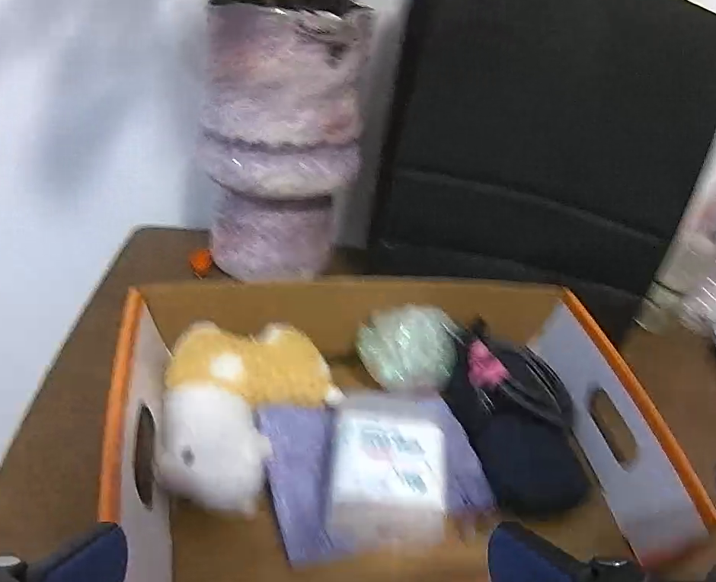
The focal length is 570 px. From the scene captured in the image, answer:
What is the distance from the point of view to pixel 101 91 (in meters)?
0.499

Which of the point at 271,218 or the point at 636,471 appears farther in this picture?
the point at 271,218

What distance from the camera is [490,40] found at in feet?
1.235

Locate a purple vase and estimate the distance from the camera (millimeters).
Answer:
(279,144), 401 millimeters

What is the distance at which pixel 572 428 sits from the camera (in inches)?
15.79

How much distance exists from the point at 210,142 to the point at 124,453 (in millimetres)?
256

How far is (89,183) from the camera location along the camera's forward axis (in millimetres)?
555

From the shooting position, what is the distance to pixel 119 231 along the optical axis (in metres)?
0.589

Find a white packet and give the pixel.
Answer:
[387, 468]

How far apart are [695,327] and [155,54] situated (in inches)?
24.98

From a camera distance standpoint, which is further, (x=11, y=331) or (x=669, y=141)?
(x=11, y=331)

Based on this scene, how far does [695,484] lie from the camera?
11.24 inches

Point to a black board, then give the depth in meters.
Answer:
(546, 107), 0.400 meters

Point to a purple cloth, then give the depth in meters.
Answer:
(299, 487), 0.303 meters

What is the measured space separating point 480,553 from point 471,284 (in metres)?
0.190

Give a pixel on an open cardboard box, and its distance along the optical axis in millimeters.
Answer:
[660, 457], 318 millimeters

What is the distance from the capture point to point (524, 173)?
0.430 m

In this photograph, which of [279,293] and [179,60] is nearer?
[279,293]

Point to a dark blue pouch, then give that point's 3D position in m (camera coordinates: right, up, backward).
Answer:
(527, 463), at (0.109, -0.105, -0.336)

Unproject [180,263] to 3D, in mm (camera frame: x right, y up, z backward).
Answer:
(-161, 28, -504)

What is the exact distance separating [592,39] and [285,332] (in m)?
0.311

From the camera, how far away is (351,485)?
0.930ft

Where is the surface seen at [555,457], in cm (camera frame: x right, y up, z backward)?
(13.0, -10.4, -34.4)
